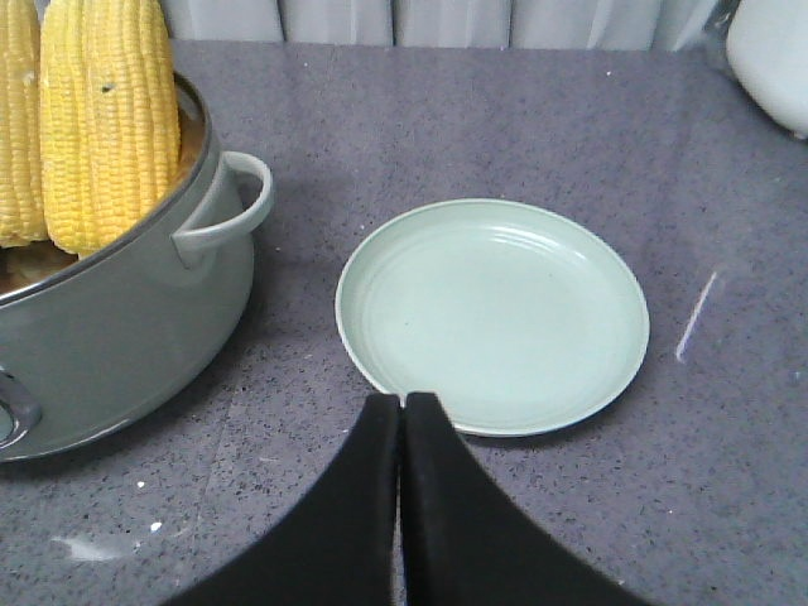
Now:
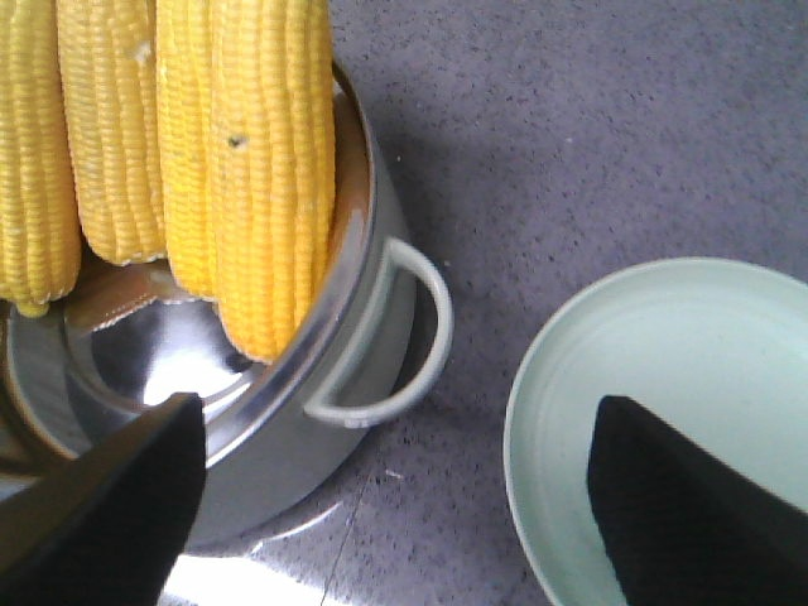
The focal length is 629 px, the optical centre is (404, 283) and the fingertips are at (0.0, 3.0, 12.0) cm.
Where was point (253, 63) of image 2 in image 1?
[117, 39]
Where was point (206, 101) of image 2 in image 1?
[81, 87]
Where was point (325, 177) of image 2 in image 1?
[172, 117]
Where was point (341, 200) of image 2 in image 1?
[186, 139]
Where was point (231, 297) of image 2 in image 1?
[106, 206]
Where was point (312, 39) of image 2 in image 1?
[156, 31]
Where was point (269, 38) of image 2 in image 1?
[129, 25]
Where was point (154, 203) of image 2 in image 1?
[34, 187]
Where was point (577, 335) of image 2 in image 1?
[380, 259]
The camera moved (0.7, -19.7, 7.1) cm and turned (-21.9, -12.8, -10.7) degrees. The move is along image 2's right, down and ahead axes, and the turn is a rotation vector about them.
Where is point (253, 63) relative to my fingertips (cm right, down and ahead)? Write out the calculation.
Match in image 1: (117, 39)
Lens distortion: small
Without the rotation = (117, 39) rotated by (21.9, 12.8, 10.7) degrees = (303, -321)
Parallax in y = -321 − 63 = -384 px
Pixels from centre = -321 − 283 = -604 px
Depth = (focal length × move down − pixels from centre × move ahead) / parallax = (629 × (-19.7) − (-604) × 7.1) / (-384) = (-12391.3 − (-4288.4)) / (-384) = -8102.9 / (-384) = 21.1 cm
Right of the camera = (x − centre x) × depth / focal length = (253 − 404) × 21.1 / 629 = -5.1 cm
Down from the camera = (y − centre y) × depth / focal length = (63 − 283) × 21.1 / 629 = -7.4 cm
From the fingertips = (right, down, depth) − fingertips = (-5.1, -7.4, 21.1) − (0.0, 3.0, 12.0) = (-5.1, -10.4, 9.1) cm
Between the fingers? no
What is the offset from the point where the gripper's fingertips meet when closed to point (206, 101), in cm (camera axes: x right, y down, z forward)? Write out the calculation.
Match in image 1: (81, 87)
Lens distortion: small
Without the rotation = (81, 87) rotated by (21.9, 12.8, 10.7) degrees = (261, -252)
Parallax in y = -252 − 101 = -353 px
Pixels from centre = -252 − 283 = -535 px
Depth = (focal length × move down − pixels from centre × move ahead) / parallax = (629 × (-19.7) − (-535) × 7.1) / (-353) = (-12391.3 − (-3798.5)) / (-353) = -8592.8 / (-353) = 24.3 cm
Right of the camera = (x − centre x) × depth / focal length = (206 − 404) × 24.3 / 629 = -7.6 cm
Down from the camera = (y − centre y) × depth / focal length = (101 − 283) × 24.3 / 629 = -7.0 cm
From the fingertips = (right, down, depth) − fingertips = (-7.6, -7.0, 24.3) − (0.0, 3.0, 12.0) = (-7.6, -10.0, 12.3) cm
Between the fingers? no
